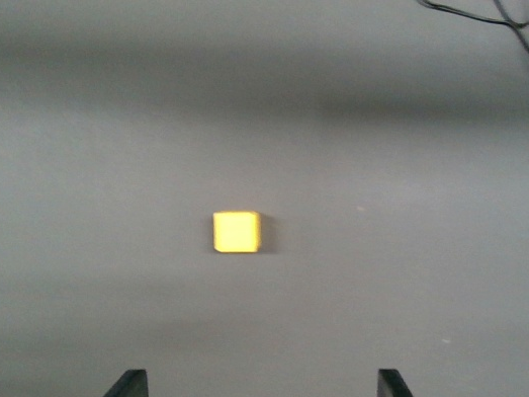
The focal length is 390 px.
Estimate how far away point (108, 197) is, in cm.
55.4
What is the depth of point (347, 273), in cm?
55.8
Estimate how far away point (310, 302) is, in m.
0.565
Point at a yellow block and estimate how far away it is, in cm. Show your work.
Location: (236, 228)
Edge pixels: (213, 232), (260, 232)
Size in the image = 260 - 213 = 47 px
True size ≈ 6.1 cm
Depth = focal length · true size / size in the image = 390 · 6.1 / 47 = 50.6 cm
